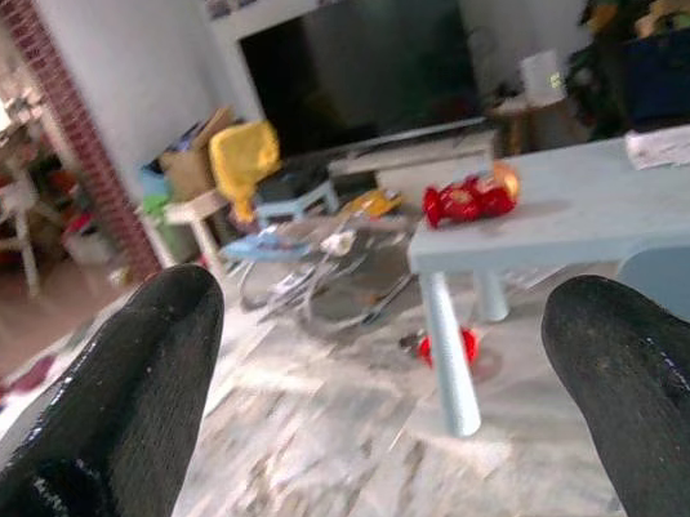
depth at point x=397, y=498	104.4 centimetres.
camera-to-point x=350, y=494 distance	108.9 centimetres.
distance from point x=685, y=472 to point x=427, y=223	100.5 centimetres.
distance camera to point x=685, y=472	6.5 centimetres.
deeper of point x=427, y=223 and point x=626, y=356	Point x=427, y=223.
